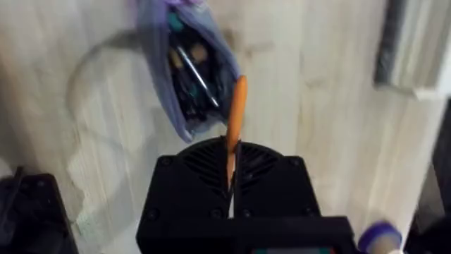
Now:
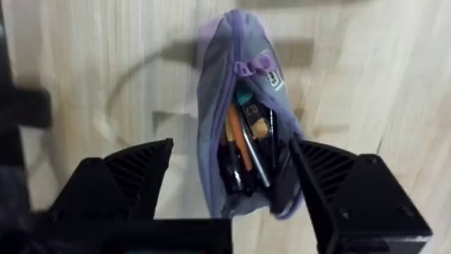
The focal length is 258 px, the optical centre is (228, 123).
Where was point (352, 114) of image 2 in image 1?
[274, 31]
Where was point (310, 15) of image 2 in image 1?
out of view
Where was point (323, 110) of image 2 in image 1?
[250, 31]
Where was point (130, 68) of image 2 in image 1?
[64, 16]
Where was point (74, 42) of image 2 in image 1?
out of view
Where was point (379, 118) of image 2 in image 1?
[296, 32]
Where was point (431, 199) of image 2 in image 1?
[348, 95]
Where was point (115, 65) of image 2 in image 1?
[49, 15]
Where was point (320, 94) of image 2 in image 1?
[244, 17]
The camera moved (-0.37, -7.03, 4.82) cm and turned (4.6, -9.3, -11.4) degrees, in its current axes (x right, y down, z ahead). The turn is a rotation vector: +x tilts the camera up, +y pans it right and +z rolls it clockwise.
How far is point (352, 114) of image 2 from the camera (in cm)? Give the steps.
Match in image 1: (274, 31)
Lens distortion: small
With the camera's turn undone = (274, 31) rotated by (-4.6, 9.3, 11.4) degrees = (333, 65)
Disparity in y = 65 - 114 = -49 px
Pixels from centre = 65 - 123 = -58 px
Depth = (focal length * move down - pixels from centre * move ahead) / disparity = (258 * (-7.03) - (-58) * 4.82) / (-49) = (-1813.74 - (-279.56)) / (-49) = -1534.18 / (-49) = 31.3 cm
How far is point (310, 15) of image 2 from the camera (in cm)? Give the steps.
Match in image 1: out of view, so can't triangulate
Estimated depth ≈ 27.9 cm
